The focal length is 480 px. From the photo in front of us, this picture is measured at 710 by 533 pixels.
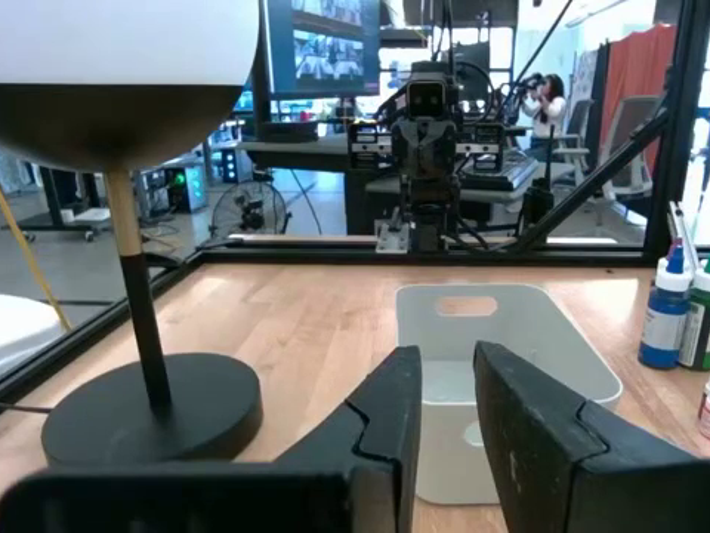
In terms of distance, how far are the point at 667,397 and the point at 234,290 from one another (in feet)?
1.690

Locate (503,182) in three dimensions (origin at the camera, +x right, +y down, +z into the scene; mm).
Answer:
(304, -171, 958)

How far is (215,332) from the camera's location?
0.544 metres

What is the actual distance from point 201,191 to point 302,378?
4.782 meters

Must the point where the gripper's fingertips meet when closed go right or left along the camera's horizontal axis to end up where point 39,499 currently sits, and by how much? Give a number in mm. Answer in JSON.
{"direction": "left", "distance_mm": 44}

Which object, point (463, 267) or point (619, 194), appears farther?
point (619, 194)

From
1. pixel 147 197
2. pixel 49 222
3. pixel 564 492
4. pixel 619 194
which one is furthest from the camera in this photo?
pixel 147 197

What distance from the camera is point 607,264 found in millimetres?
707

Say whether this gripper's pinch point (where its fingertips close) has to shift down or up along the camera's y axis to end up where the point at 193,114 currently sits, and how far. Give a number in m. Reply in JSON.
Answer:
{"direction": "up", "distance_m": 0.108}

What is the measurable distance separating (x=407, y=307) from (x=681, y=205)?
50.6 cm

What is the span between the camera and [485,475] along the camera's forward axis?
0.916ft

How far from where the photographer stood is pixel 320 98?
4.641 feet

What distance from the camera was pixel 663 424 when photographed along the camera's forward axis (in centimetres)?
35.4

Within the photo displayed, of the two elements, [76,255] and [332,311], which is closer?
[332,311]

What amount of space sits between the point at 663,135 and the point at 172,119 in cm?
65.9

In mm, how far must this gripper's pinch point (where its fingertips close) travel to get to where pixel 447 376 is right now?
336

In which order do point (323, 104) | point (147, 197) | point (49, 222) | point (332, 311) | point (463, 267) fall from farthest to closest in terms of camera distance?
point (147, 197), point (49, 222), point (323, 104), point (463, 267), point (332, 311)

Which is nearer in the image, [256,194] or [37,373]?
[37,373]

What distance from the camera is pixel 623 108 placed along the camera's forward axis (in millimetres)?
2579

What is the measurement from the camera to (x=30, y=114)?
246 millimetres

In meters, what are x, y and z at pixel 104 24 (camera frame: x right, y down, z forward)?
(-0.115, -0.111, 0.232)

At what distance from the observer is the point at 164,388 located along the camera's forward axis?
0.373 meters

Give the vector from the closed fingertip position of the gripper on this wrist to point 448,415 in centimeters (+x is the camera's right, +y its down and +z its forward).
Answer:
(3.2, 6.3, 15.5)

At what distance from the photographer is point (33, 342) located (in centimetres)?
111.3

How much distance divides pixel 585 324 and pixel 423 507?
33.2 cm

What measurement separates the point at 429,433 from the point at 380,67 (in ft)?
5.502

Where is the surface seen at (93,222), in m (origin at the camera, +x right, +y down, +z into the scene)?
(-2.118, -0.354, 4.104)
